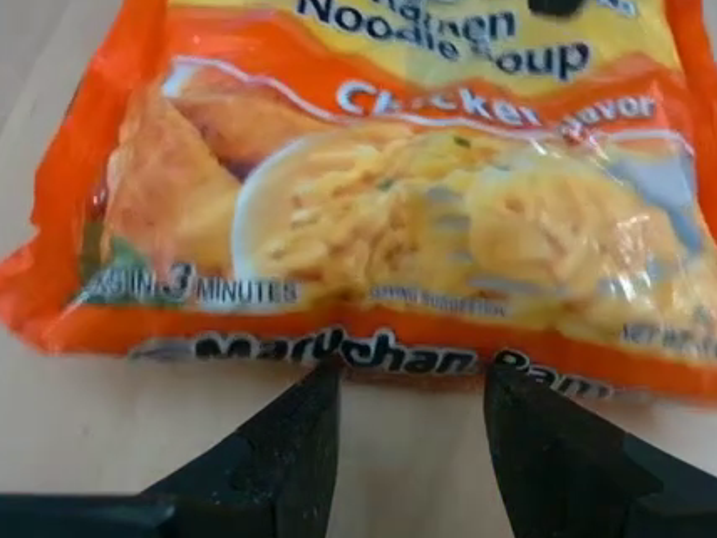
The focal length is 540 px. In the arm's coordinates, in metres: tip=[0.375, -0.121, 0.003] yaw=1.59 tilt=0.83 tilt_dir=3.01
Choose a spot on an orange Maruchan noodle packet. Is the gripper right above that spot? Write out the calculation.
Orange Maruchan noodle packet: pixel (305, 190)
Going straight down, the gripper lands at: (410, 383)
Offset right in the image ≈ -0.023 m
Offset up in the image ≈ 0.027 m
Image right, in the arm's axes = (cos(yaw), sin(yaw)) = (cos(1.59), sin(1.59)) = (-0.019, 1.000)
Image up, in the arm's axes = (-sin(yaw), cos(yaw)) = (-1.000, -0.019)
Move = offset right · image right + offset up · image up = -0.023 · (-0.019, 1.000) + 0.027 · (-1.000, -0.019) = (-0.027, -0.024) m
Goal = tip + move = (0.375, -0.121) + (-0.027, -0.024) = (0.348, -0.145) m
Length of the move = √((-0.027)² + (-0.024)²) = 0.036 m
Lined up (within 0.02 m)? 0.036 ≥ 0.02, so no
